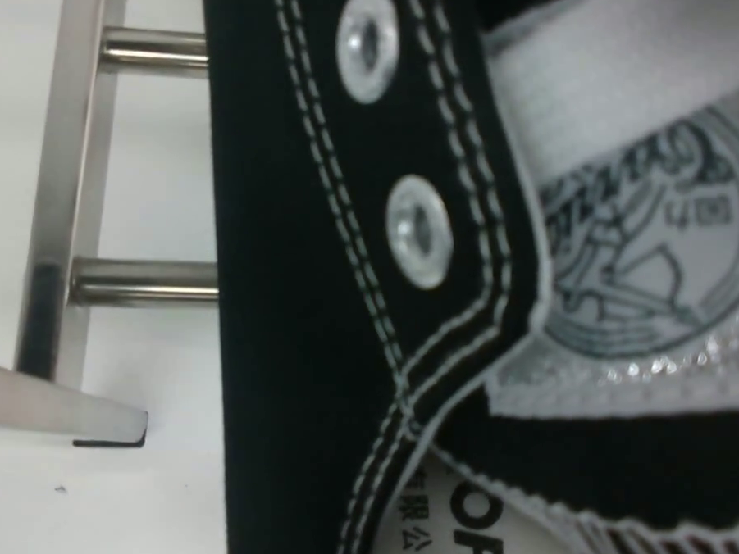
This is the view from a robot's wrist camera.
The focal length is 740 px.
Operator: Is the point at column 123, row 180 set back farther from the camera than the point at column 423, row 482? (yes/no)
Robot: yes
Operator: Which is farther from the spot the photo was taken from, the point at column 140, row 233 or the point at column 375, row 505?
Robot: the point at column 140, row 233
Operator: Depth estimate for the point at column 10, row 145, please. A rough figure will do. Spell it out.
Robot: two hundred sixty-one millimetres
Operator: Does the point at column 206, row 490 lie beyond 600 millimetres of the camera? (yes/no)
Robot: no
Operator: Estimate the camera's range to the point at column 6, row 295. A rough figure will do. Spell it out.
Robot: two hundred forty-eight millimetres
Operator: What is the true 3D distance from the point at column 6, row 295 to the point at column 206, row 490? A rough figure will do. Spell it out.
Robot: ninety-three millimetres
